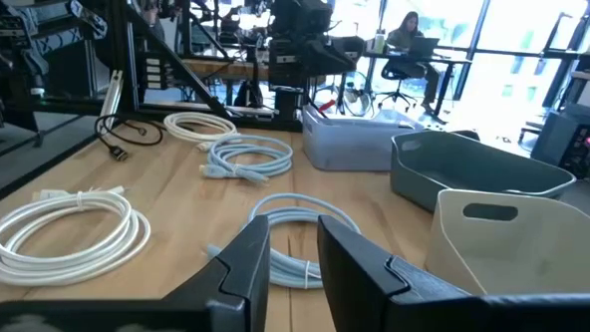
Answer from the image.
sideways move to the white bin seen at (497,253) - 23.9 centimetres to the right
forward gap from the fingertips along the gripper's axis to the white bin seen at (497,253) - 20.5 centimetres
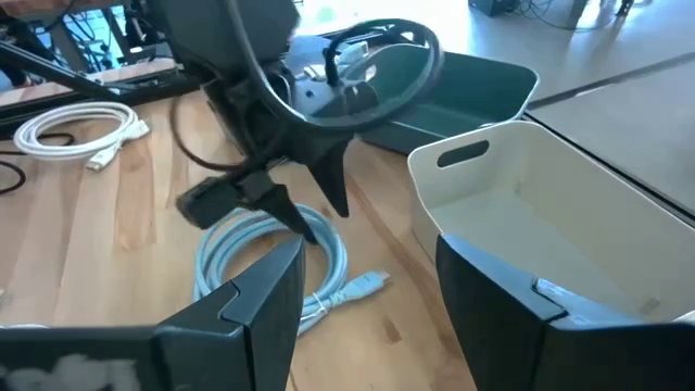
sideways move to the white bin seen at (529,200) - 17.3 centimetres to the right
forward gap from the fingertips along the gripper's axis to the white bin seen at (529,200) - 23.3 centimetres
